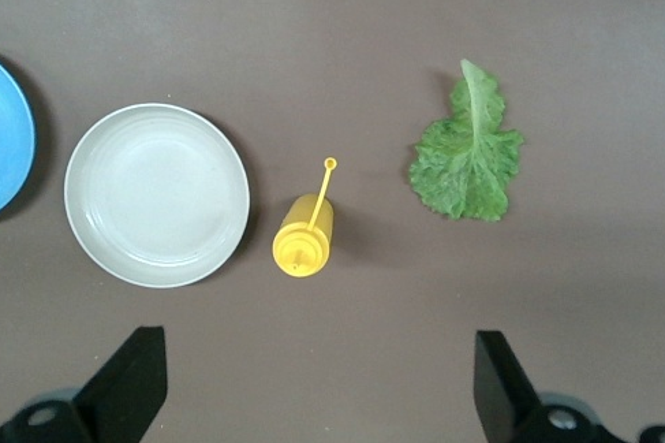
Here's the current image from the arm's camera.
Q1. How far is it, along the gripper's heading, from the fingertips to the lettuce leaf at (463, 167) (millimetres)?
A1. 395mm

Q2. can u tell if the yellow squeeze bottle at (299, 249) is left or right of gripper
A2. left

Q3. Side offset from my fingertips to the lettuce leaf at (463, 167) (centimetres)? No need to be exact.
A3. 12cm right

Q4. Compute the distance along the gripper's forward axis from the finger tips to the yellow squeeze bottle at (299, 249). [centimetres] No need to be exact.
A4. 26cm

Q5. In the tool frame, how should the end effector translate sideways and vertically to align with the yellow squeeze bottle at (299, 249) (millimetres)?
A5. 36mm left; 52mm down

